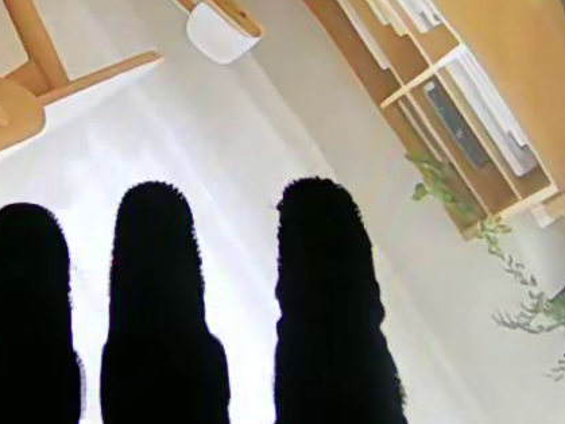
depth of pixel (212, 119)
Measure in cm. 50.0 cm.
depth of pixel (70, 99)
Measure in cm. 46.0 cm.
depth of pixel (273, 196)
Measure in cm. 50.5 cm.
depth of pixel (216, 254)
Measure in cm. 47.5 cm.
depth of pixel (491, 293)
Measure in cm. 56.5 cm.
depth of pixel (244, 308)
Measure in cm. 47.6 cm.
